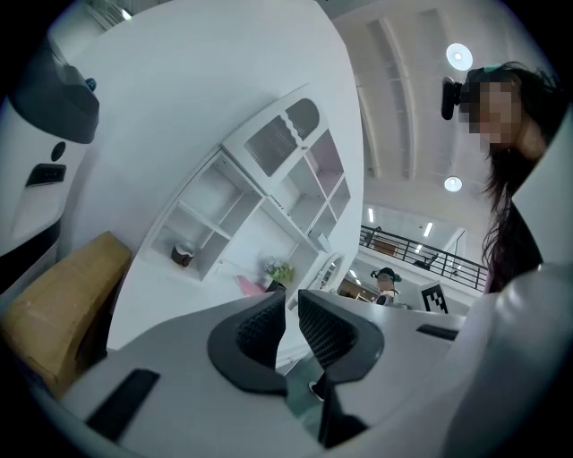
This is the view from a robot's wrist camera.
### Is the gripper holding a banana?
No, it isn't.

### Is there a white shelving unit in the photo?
Yes, a white shelving unit stands against the wall.

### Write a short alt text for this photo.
Fisheye view past a dark two-fingered gripper toward a white shelving unit, with a long-haired person at the right.

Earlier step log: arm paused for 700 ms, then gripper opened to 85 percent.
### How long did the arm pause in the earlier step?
700 ms

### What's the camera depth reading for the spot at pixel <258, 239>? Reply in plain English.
The spot at pixel <258, 239> sits about 38.0 in away.

